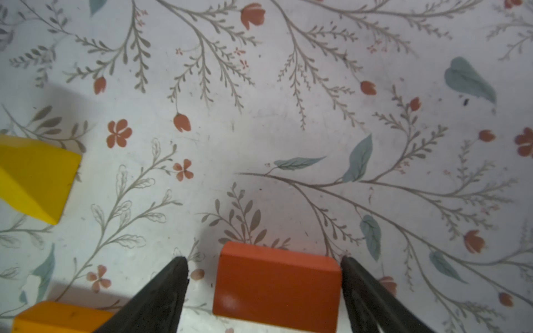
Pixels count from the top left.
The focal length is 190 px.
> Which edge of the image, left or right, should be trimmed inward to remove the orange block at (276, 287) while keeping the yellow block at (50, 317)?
Right.
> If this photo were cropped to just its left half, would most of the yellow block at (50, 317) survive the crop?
Yes.
